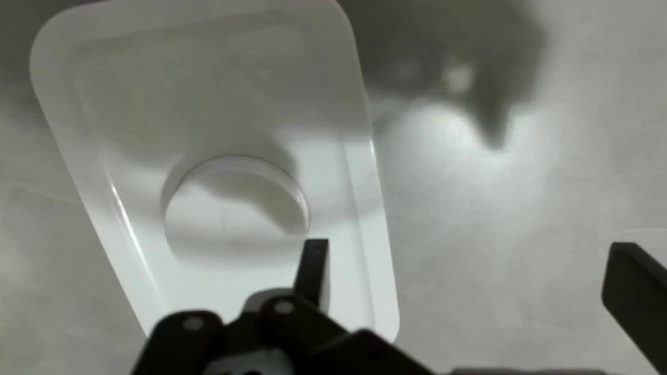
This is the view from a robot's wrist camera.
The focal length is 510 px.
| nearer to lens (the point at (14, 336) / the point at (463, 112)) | point at (463, 112) |
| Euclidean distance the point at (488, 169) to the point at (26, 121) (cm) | 19 |
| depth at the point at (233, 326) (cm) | 12 |
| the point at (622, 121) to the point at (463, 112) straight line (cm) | 7 |
